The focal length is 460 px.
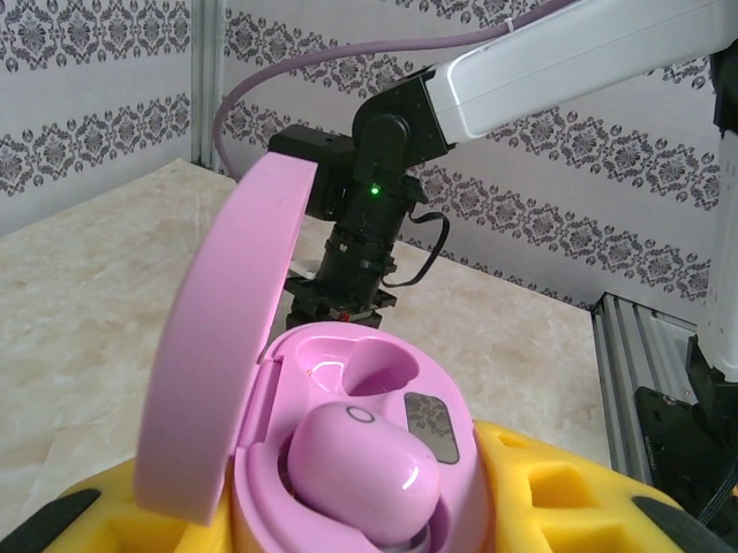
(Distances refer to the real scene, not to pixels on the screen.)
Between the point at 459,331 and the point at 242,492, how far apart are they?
0.52 metres

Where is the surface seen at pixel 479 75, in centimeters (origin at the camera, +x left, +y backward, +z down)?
(-7.8, -29.9, -13.6)

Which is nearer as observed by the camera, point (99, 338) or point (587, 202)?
point (99, 338)

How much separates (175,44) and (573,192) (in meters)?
0.64

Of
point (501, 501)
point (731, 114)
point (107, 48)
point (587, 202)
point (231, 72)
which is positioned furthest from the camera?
point (231, 72)

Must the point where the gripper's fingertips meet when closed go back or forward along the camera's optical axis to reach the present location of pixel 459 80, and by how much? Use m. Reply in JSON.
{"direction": "forward", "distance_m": 0.208}

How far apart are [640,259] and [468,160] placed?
0.30 m

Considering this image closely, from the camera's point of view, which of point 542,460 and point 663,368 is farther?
point 663,368

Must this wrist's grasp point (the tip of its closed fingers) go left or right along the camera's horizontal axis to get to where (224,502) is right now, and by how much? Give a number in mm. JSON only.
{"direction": "left", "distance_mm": 20}

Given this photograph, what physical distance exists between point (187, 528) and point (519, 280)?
752 millimetres

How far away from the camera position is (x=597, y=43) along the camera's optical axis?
27.2 cm

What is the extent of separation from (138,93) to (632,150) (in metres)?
0.70

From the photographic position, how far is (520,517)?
2.37 inches

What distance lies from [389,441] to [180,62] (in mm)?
796

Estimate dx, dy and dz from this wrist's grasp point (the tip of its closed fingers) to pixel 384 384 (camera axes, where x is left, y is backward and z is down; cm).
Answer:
(-0.4, -0.3, -1.2)

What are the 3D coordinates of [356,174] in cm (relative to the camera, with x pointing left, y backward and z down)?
(0.3, -34.5, -8.0)

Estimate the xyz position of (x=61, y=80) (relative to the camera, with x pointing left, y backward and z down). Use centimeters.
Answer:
(35.8, -53.6, -24.0)

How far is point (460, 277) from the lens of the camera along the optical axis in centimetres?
66.4

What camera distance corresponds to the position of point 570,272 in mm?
719

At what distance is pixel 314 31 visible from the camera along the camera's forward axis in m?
0.67

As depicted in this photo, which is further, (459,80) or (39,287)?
(39,287)

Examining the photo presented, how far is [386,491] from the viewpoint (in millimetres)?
58

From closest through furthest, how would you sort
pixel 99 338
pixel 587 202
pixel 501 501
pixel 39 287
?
pixel 501 501
pixel 99 338
pixel 39 287
pixel 587 202

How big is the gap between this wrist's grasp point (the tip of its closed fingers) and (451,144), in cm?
27.6

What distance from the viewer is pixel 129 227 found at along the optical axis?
23.14 inches

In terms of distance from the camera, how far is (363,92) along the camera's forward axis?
69.4 cm

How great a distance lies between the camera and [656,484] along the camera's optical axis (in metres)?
0.43
